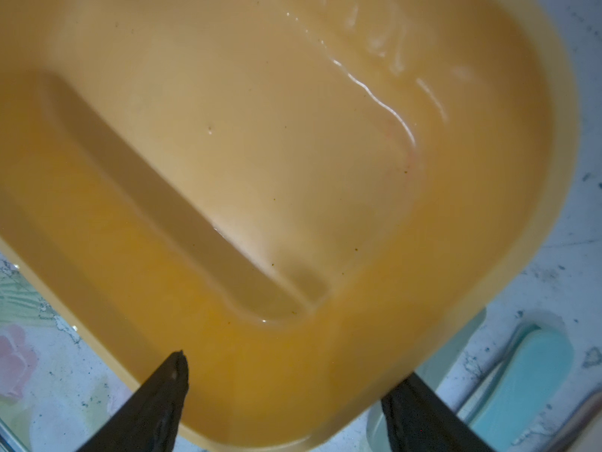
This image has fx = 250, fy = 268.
The depth of the point at x=188, y=35 exceeds that of the point at x=383, y=402 by 41 mm.
A straight line from the point at x=321, y=103 to the point at x=336, y=278 would be 87 mm long.
From the viewpoint of this photo, the point at x=360, y=232 is 138 mm away.
Judging by eye, the point at x=405, y=209 is 133 mm from the camera.
Along the camera's viewing axis, the point at x=336, y=278 is 142 mm out.
The depth of the point at x=123, y=211 is 145 mm.
A straight line from the point at x=360, y=232 to the point at x=188, y=35 would be 139 mm long.
